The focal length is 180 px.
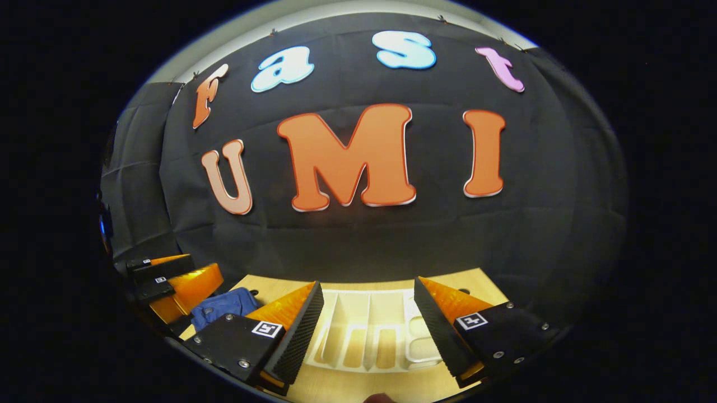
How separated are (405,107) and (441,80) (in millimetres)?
158

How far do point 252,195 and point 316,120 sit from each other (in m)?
0.347

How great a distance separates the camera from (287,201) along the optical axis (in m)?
0.517

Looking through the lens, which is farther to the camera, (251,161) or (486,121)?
(251,161)

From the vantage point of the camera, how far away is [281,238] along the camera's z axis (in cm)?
58.4

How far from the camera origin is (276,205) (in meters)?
0.530

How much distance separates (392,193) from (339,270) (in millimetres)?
370

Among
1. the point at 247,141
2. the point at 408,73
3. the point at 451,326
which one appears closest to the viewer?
the point at 451,326

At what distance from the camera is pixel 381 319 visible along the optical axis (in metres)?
0.381

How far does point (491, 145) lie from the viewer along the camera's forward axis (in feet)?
1.219

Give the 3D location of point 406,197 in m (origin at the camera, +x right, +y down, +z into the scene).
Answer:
(0.124, -0.026, 0.459)

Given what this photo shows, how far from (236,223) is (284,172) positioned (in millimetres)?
344

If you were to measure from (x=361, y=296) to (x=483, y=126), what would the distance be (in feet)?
1.937

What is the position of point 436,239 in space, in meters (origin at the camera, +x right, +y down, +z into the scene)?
(0.234, 0.114, 0.503)

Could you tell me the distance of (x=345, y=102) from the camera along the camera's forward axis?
389 millimetres

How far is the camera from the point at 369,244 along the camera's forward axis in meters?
0.539

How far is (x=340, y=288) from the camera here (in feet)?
2.058

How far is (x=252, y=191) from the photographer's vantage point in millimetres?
522

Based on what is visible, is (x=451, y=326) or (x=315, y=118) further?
(x=315, y=118)

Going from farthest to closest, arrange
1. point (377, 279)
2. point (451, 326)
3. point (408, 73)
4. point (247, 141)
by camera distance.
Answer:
point (377, 279), point (247, 141), point (408, 73), point (451, 326)

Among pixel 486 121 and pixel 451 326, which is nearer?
pixel 451 326

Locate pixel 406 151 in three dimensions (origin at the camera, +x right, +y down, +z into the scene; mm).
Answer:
(116, -153, 416)

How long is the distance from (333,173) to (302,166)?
90 millimetres
